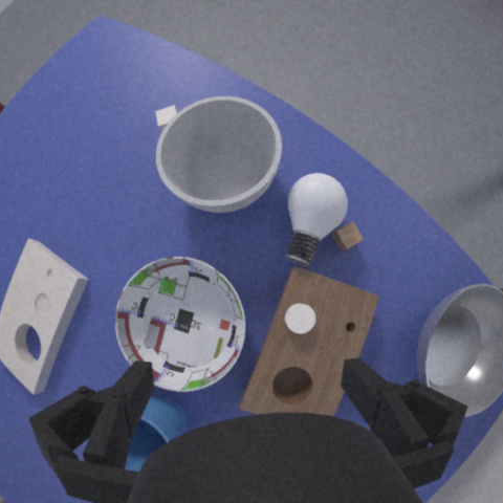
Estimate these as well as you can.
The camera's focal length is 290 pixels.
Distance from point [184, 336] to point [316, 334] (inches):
5.1
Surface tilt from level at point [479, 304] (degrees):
58
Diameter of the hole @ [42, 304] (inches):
1.1
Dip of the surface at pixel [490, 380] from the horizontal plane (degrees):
73
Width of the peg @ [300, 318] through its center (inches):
1.0
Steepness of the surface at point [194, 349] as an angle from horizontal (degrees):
0
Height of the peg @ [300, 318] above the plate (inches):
0.5
